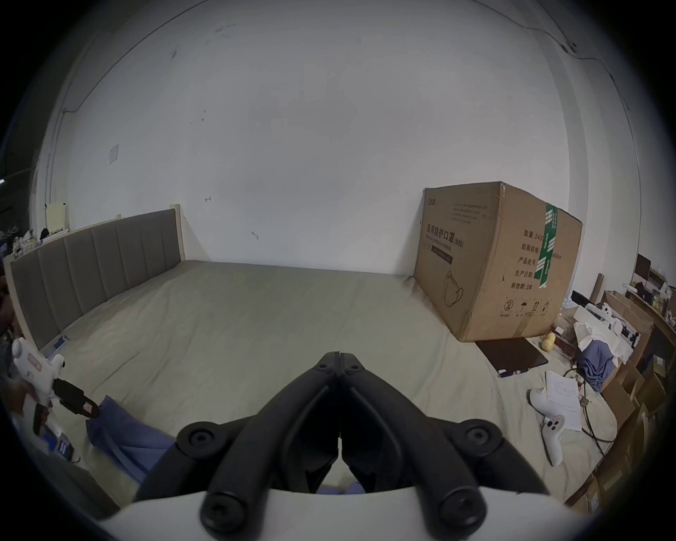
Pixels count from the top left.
depth offset the surface at 260,275 relative to the surface at 499,237 ... 52 centimeters.
camera range to the surface at 299,242 ... 109 centimeters.
the surface at 462,146 distance from the surface at 171,212 ... 179 centimeters.
measured depth of the surface at 462,146 ... 84 centimeters.
depth of the surface at 511,326 ... 51 centimeters.
viewer distance to the surface at 171,212 ... 96 centimeters.
true distance the surface at 511,326 to the surface at 233,233 ... 141 centimeters.
the surface at 233,233 distance from viewpoint ... 108 centimeters.
